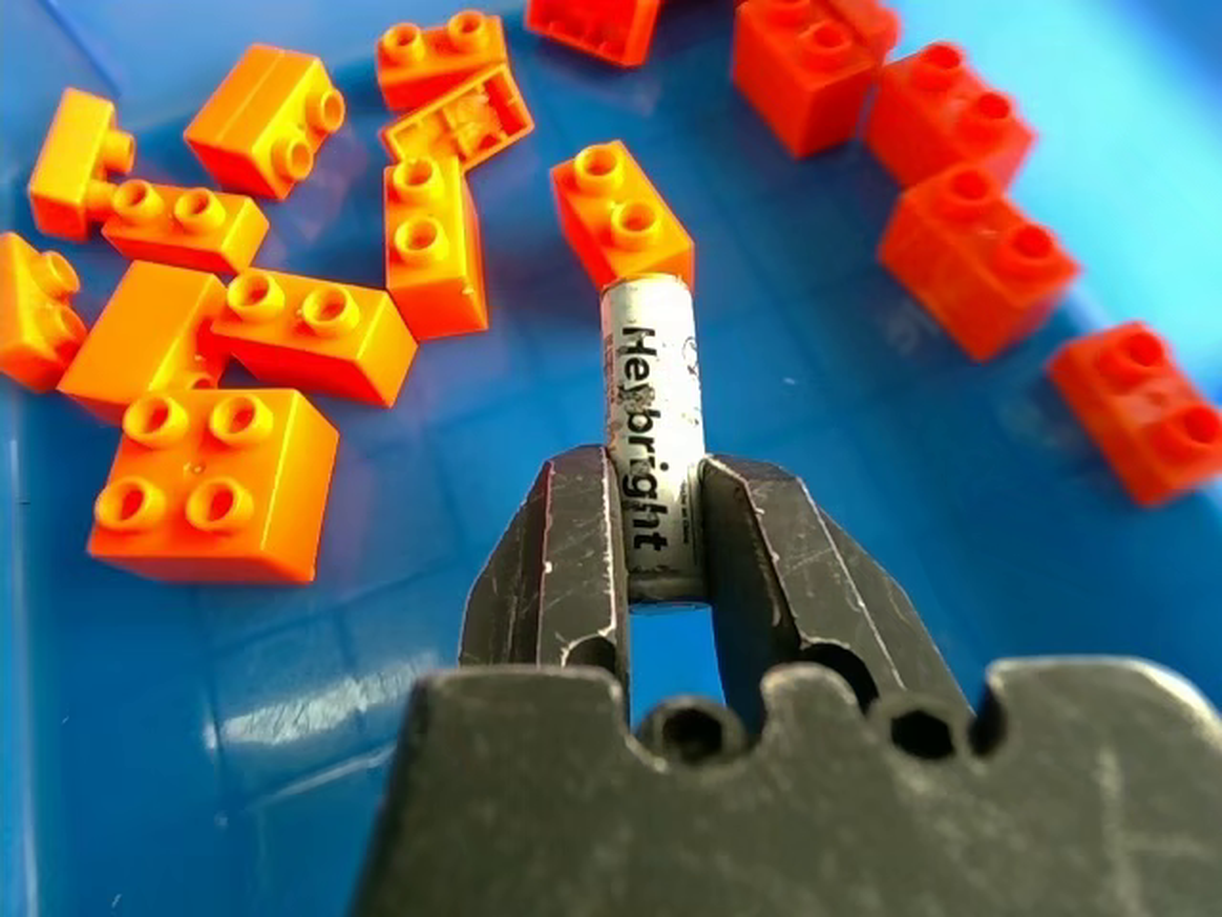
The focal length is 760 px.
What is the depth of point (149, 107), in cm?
18.1
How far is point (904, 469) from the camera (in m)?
0.137
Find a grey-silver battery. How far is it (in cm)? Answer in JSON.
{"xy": [652, 371], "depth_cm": 10.7}
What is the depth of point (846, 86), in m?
0.157
